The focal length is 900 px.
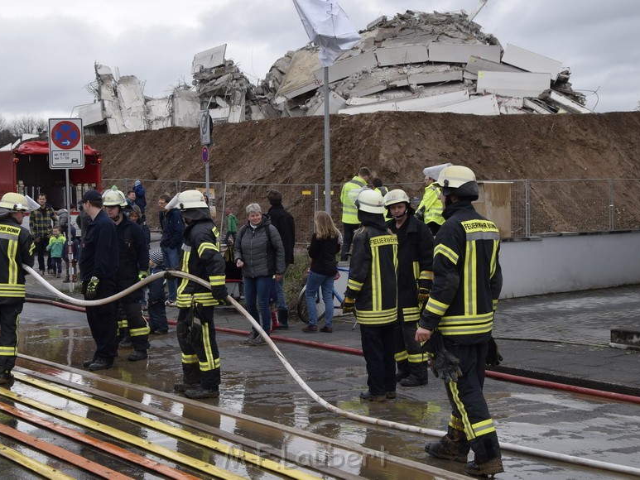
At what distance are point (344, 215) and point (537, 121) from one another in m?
16.1

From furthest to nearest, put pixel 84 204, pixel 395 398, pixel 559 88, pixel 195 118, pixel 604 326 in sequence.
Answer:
pixel 195 118, pixel 559 88, pixel 604 326, pixel 84 204, pixel 395 398

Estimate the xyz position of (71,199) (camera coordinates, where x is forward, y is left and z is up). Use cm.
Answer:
(2785, 768, 124)

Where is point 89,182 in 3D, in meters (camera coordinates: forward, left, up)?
(27.58, 7.04, 1.76)

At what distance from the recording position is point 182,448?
6781mm

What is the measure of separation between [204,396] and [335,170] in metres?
18.5

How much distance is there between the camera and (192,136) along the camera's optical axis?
37.0 metres

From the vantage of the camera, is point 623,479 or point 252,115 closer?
point 623,479

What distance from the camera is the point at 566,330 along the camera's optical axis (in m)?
13.0

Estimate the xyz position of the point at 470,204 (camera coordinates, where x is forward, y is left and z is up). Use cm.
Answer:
(667, -111, 26)

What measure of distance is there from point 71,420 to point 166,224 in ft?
22.4

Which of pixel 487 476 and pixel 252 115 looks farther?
pixel 252 115

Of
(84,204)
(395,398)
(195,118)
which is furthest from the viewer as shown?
(195,118)

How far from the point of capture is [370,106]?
29.7 m

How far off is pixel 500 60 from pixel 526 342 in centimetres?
2274

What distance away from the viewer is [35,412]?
7895 mm

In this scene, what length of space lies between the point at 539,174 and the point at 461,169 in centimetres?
2258

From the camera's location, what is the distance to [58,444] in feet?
22.6

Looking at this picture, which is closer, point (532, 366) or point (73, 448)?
point (73, 448)

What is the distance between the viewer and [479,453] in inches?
243

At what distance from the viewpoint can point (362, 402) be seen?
8.59m

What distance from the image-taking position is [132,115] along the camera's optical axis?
140 feet

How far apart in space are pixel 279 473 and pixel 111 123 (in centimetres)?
3843
